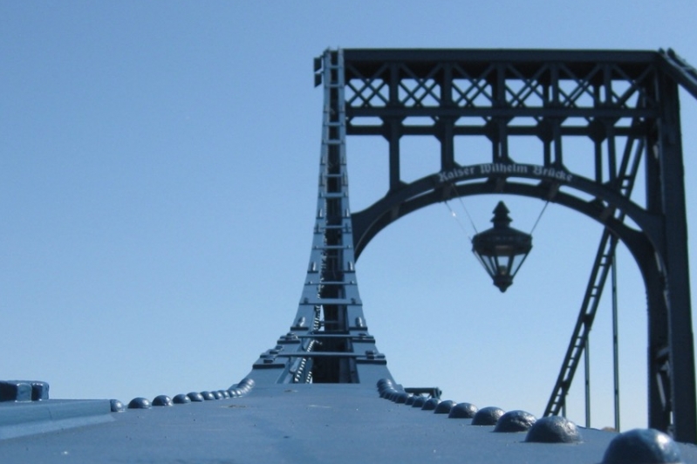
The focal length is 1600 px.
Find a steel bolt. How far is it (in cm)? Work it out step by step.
Location: (642, 449)
Endpoints: (603, 453), (679, 448)
Apparent size = √((679 - 603)² + (453 - 448)²) = 76 px
Physical size ≈ 3.7 cm
Distance from the camera = focal length × physical size / apparent size = 1600 × 3.7 / 76 = 77.9 cm
